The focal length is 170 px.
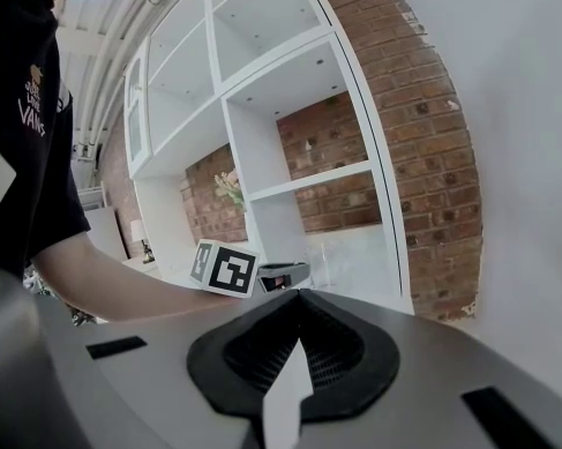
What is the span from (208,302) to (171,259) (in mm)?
819

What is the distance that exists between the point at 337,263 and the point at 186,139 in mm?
638

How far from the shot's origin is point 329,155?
559 millimetres

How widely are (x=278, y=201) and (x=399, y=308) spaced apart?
381 mm

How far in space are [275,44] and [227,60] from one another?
267 mm

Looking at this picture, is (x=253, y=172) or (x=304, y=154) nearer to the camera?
(x=253, y=172)

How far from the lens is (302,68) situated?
0.279m

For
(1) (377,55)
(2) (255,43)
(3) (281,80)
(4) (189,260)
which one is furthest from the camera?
(4) (189,260)

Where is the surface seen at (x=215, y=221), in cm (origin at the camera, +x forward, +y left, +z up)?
(95.9, 36.8, 1.5)

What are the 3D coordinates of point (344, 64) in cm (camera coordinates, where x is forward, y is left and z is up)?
(20.9, -10.2, 26.9)

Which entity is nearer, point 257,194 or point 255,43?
point 257,194

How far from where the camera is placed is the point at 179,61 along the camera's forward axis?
0.451 meters

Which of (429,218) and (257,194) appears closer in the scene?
(257,194)

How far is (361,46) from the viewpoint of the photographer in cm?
37.9

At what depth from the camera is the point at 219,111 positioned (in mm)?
413

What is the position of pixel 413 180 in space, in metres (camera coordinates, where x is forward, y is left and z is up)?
(0.450, -0.420, 0.131)

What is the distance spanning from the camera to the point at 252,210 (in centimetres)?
38.7

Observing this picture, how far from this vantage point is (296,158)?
0.623 m

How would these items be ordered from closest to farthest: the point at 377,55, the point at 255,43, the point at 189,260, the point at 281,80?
the point at 281,80 < the point at 377,55 < the point at 255,43 < the point at 189,260

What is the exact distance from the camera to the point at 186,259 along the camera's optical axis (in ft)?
3.089

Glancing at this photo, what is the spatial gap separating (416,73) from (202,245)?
74.3 centimetres

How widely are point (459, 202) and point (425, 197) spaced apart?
0.403ft

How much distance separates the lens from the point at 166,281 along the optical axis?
0.766 meters
